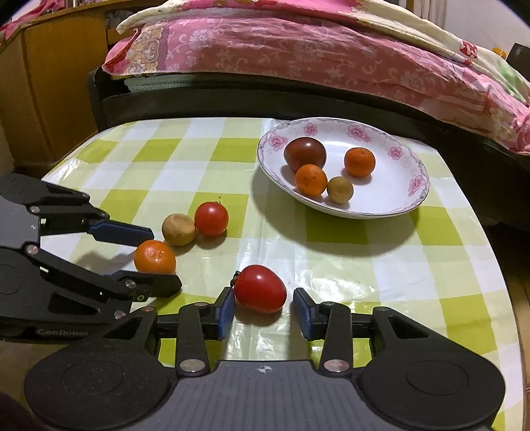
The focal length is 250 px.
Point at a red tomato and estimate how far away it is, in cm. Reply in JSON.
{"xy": [211, 218], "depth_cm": 19.0}
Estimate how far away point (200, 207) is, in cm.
19.5
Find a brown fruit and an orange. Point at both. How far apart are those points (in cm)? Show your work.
Brown fruit: pixel (178, 229), depth ≈ 18.5 cm
Orange: pixel (155, 257), depth ≈ 16.0 cm
Difference across the image ≈ 2.2 cm
Depth difference = 18.5 - 16.0 = 2.5 cm
Distance = √(difference across the image² + depth difference²) = √(2.2² + 2.5²) = 3.3 cm
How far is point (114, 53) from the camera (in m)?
0.289
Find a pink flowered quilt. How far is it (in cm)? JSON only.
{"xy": [298, 56], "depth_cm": 27.7}
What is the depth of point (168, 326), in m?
0.083
